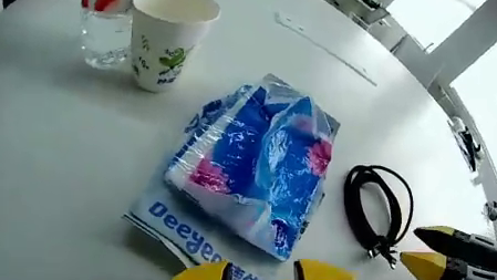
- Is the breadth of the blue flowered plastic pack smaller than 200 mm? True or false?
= True
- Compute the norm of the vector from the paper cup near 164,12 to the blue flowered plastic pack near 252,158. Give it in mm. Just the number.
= 151
